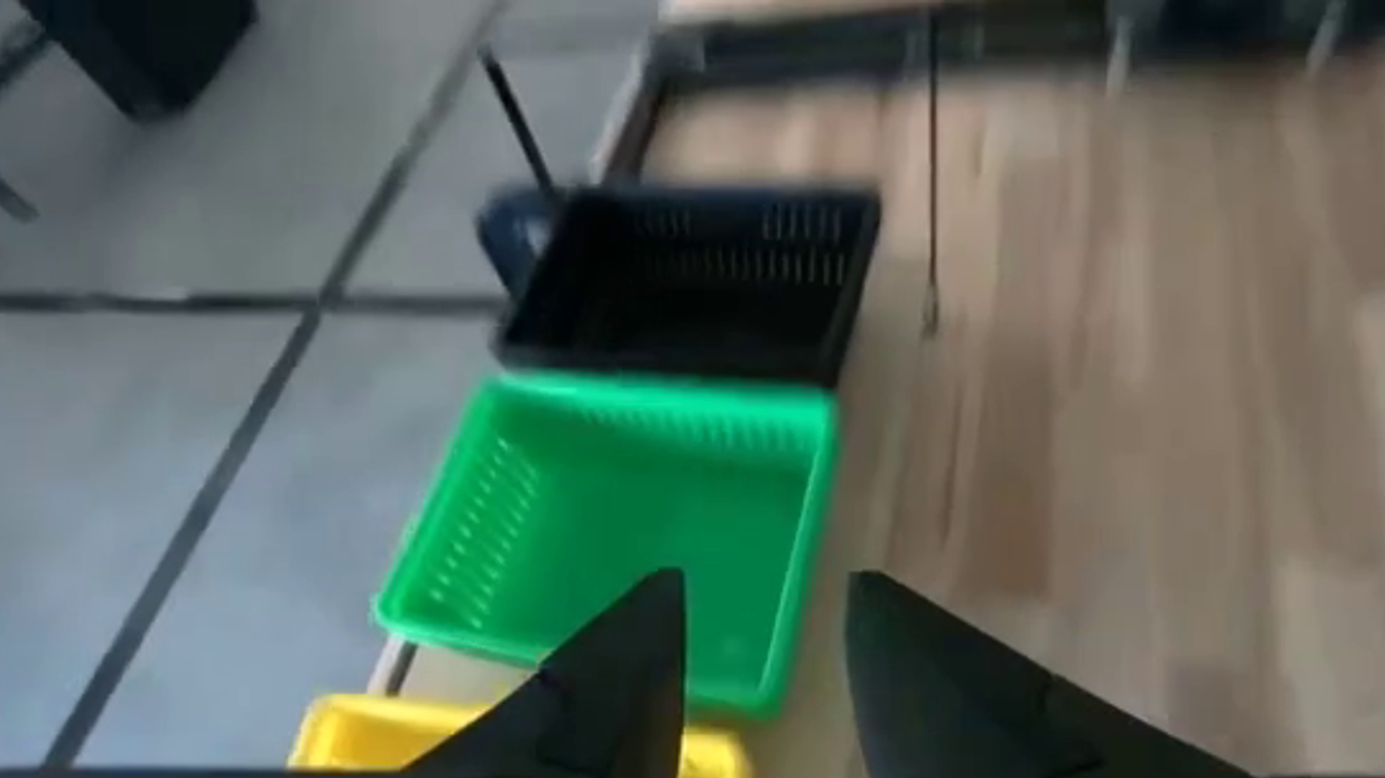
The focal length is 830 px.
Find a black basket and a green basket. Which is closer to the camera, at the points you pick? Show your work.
Black basket: at (695, 281), depth ≈ 45.7 cm
Green basket: at (615, 480), depth ≈ 39.1 cm
Compare the depths: 39.1 < 45.7
Answer: green basket
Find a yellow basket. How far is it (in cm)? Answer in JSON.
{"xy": [368, 730], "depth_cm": 29.0}
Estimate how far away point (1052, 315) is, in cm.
43.5
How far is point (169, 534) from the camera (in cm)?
175.1
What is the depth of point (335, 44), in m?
2.78
